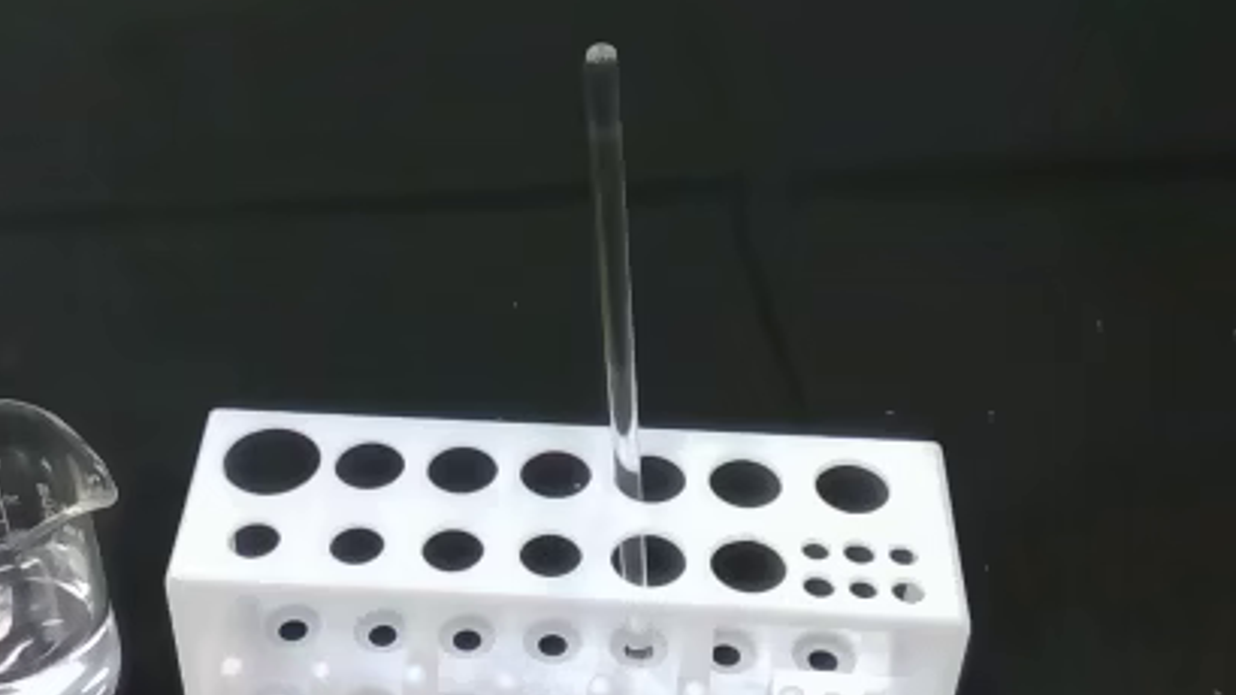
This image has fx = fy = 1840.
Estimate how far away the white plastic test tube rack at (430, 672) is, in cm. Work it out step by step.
Physical size ≈ 22.6 cm
Edge pixels: (173, 618), (960, 672)
Size in pixels = √((960 − 173)² + (672 − 618)²) = 789 px
Depth = focal length × physical size ÷ size in pixels = 1840 × 22.6 ÷ 789 = 52.7 cm
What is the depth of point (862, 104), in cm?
84.8
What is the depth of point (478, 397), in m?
0.71
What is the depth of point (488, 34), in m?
0.90
